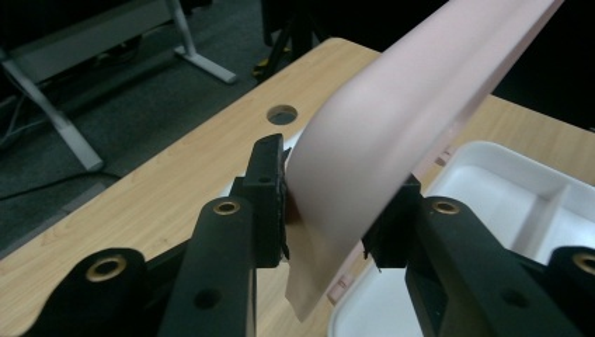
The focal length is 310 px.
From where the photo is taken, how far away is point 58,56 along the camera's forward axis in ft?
4.39

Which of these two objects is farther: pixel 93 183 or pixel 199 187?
pixel 93 183

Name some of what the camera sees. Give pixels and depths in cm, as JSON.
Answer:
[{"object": "lid", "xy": [393, 118], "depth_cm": 7.5}, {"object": "box", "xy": [507, 190], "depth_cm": 25.7}]

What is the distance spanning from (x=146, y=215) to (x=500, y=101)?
55.1 centimetres

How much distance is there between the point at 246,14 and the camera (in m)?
2.17

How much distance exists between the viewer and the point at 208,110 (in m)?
1.54

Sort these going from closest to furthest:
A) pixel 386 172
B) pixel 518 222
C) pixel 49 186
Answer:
pixel 386 172
pixel 518 222
pixel 49 186

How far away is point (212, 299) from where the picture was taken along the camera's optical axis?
0.178 feet

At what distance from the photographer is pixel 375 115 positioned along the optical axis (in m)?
0.08

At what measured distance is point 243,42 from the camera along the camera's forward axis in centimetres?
193.3

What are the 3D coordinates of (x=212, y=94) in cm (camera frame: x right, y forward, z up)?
(-45.3, 162.1, 39.4)

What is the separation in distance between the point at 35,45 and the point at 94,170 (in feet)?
1.87

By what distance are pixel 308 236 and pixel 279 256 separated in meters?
0.01

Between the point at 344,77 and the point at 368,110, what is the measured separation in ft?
1.64

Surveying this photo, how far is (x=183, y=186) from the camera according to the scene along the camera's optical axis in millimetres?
415

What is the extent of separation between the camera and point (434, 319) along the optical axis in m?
0.07

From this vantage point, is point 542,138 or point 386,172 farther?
point 542,138

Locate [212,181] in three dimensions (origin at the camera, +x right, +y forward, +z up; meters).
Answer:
(-0.116, 0.417, -0.018)
